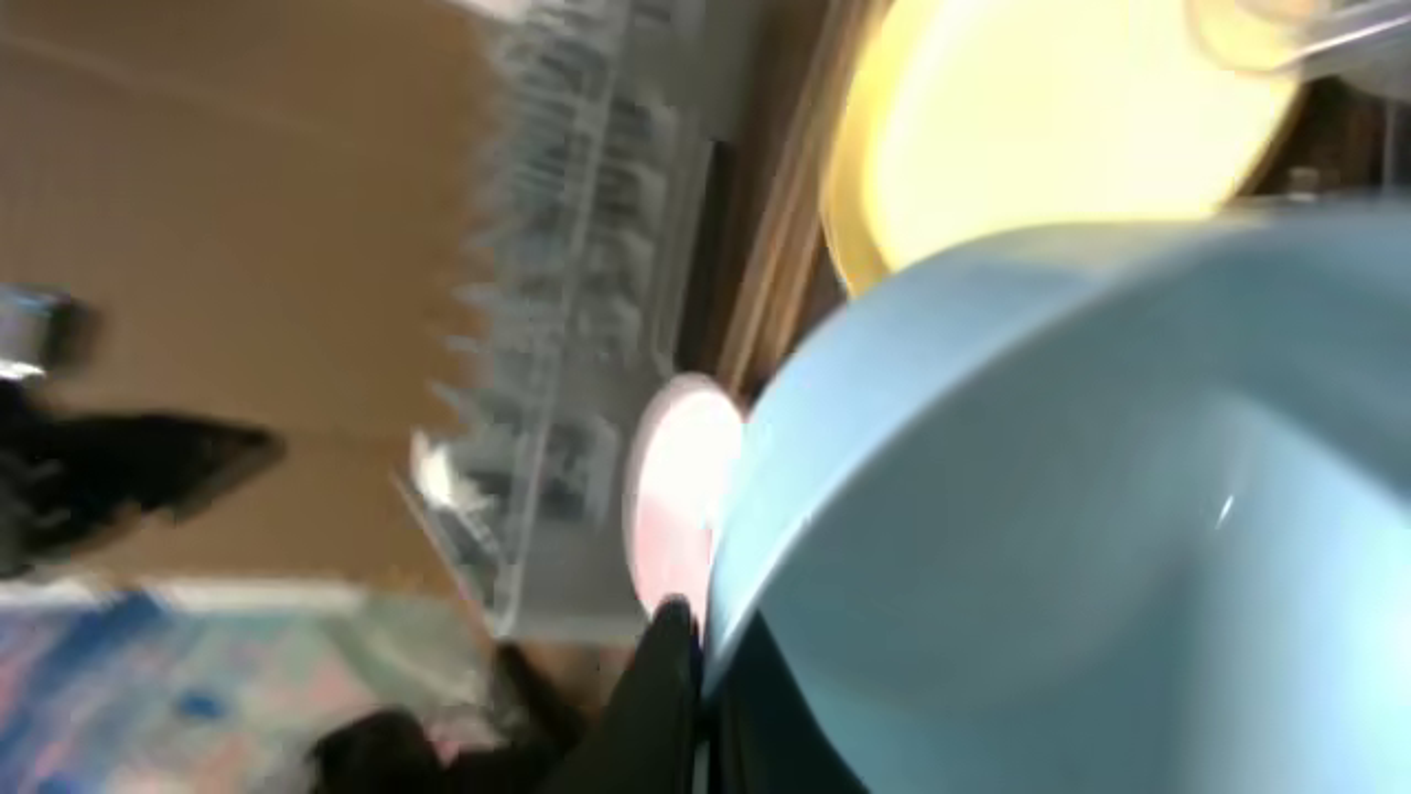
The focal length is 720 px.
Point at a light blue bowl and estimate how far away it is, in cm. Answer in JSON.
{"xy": [1065, 550], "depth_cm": 13.6}
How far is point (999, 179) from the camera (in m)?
0.27
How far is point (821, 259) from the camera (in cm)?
35.7
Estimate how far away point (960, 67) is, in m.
0.29
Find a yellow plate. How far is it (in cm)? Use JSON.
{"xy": [1046, 111], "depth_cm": 25.3}
